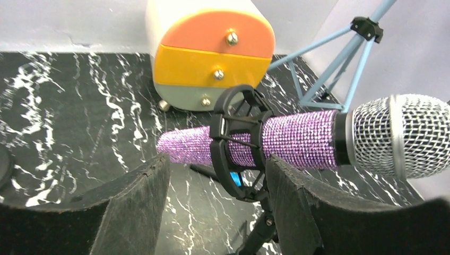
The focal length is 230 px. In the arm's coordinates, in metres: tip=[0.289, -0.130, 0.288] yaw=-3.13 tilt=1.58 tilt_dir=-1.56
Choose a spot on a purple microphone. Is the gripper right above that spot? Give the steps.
Purple microphone: pixel (388, 138)
Spot straight below the gripper: (158, 251)
Error right in the picture: about 0.086 m
Error up in the picture: about -0.002 m
Picture right, in the arm's axes = (cos(yaw), sin(yaw)) = (cos(-3.13), sin(-3.13)) = (-1.000, -0.012)
Picture up, in the arm's axes = (-sin(yaw), cos(yaw)) = (0.012, -1.000)
Move = error right * picture right + error up * picture up = 0.086 * (-1.000, -0.012) + (-0.002) * (0.012, -1.000) = (-0.086, 0.001) m
Target = tip + move = (0.289, -0.130) + (-0.086, 0.001) = (0.203, -0.129) m
Length of the move = sqrt((-0.086)^2 + 0.001^2) = 0.086 m
Lined up (within 0.02 m)? 0.086 >= 0.02, so no
